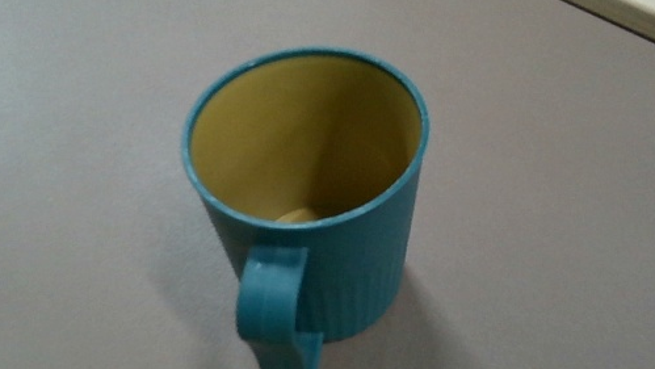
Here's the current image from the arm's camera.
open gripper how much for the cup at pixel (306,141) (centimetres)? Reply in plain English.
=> Edge to edge, the cup at pixel (306,141) spans 6.4 centimetres.
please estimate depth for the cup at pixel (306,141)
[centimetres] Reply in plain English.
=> The cup at pixel (306,141) has a depth from the camera of 22.6 centimetres.
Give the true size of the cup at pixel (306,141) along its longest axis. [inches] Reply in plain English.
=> Along its longest axis, the cup at pixel (306,141) measures 4.7 inches.
